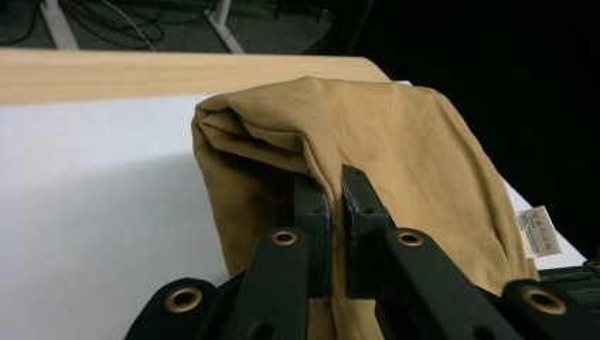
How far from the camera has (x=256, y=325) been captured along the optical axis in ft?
0.157

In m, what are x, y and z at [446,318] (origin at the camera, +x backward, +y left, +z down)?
(-0.049, -0.023, 0.024)

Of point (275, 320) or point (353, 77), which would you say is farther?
point (353, 77)

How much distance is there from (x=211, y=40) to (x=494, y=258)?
1724 millimetres

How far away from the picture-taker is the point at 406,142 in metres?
0.178

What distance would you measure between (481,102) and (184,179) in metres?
1.107

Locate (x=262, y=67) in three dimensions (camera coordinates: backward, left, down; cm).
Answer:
(-43.8, 5.4, -14.7)

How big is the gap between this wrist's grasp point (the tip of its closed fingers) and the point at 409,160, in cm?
8.2

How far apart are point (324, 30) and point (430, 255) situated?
8.238ft

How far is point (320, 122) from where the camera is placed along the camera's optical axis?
0.102 metres

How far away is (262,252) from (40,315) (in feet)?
0.576

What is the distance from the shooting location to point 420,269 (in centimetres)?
6.1

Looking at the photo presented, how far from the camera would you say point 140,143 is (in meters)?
0.255

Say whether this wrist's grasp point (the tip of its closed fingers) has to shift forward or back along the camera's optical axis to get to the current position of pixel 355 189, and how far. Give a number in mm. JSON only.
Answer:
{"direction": "back", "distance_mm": 23}

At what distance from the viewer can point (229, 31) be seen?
1.694 m

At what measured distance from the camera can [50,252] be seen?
18.3 cm

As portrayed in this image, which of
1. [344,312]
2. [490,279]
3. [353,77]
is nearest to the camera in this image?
[344,312]

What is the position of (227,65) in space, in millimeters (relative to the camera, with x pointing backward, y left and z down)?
(-406, 97, -138)

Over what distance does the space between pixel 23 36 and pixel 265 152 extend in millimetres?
1539

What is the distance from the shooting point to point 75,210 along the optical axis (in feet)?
0.667

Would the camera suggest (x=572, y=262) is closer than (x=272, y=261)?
No

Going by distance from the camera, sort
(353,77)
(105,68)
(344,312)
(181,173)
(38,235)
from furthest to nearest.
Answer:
(353,77), (105,68), (181,173), (38,235), (344,312)

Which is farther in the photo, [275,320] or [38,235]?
[38,235]

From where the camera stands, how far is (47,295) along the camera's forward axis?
171 millimetres

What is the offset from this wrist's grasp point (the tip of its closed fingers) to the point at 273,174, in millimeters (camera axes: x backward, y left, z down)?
(-22, 21, -5)

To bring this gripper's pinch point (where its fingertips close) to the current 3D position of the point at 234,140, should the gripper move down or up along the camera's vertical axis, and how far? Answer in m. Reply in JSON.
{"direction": "up", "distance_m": 0.019}

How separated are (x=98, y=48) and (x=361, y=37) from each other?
112.0cm
